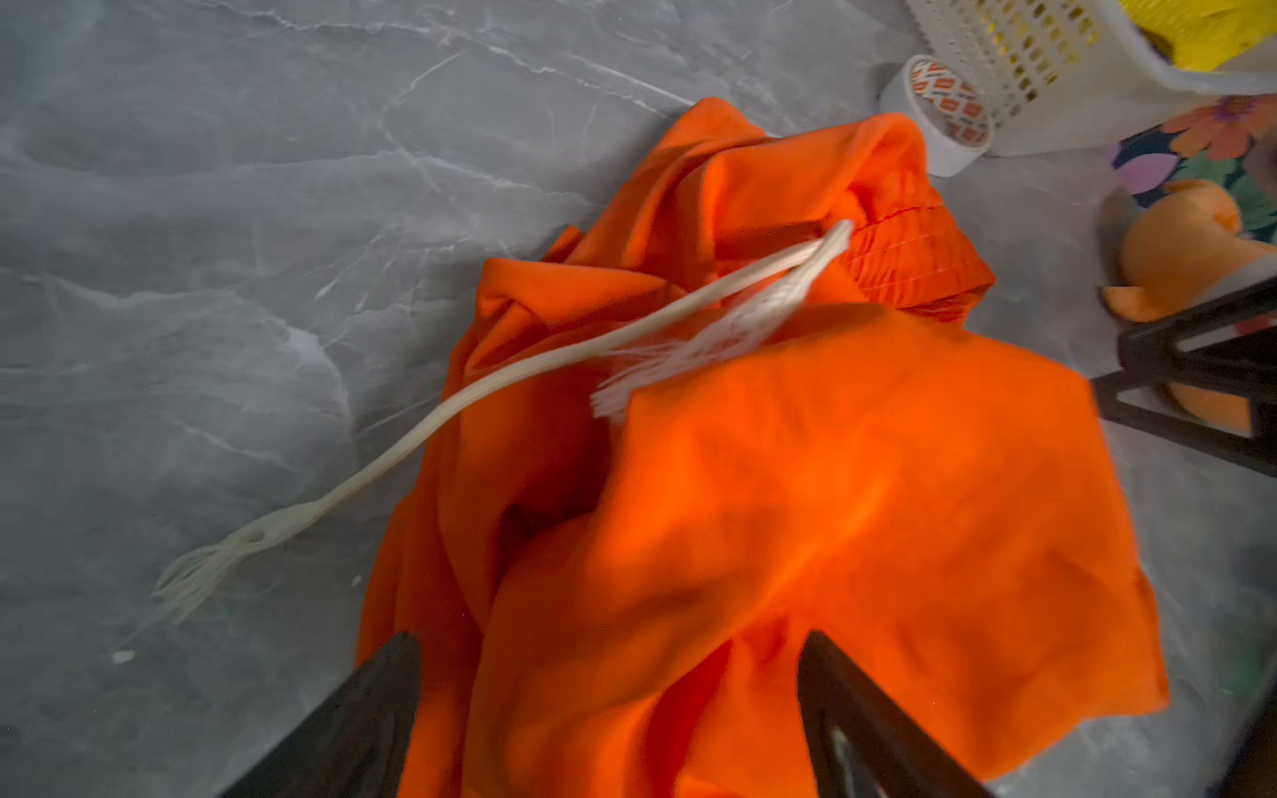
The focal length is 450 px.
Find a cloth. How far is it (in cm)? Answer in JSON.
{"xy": [866, 483], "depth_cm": 9.7}
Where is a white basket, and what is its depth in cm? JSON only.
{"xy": [1075, 84], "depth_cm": 31.4}
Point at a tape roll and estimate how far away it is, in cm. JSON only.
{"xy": [928, 92], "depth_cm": 38.3}
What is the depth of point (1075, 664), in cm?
10.7
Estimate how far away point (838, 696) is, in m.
0.079
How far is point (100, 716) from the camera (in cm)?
14.3
